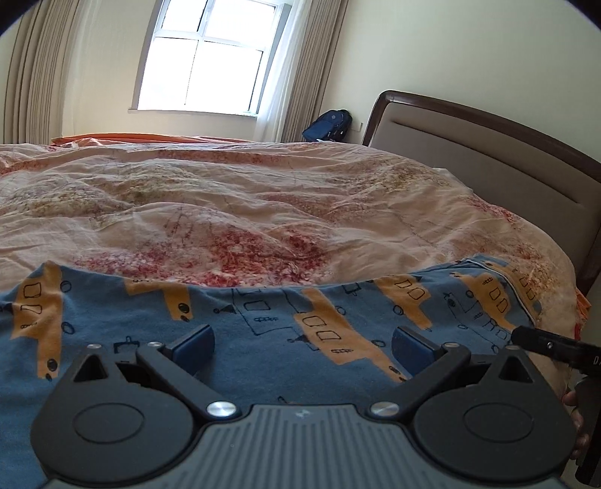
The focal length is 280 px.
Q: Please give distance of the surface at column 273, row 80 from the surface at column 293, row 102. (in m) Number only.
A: 0.31
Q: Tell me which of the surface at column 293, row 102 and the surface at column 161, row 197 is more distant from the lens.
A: surface at column 293, row 102
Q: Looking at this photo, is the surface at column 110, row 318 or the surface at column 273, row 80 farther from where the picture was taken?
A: surface at column 273, row 80
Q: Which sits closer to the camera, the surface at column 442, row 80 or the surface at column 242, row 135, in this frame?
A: surface at column 442, row 80
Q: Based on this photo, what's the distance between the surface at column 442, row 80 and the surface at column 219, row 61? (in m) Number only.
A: 2.45
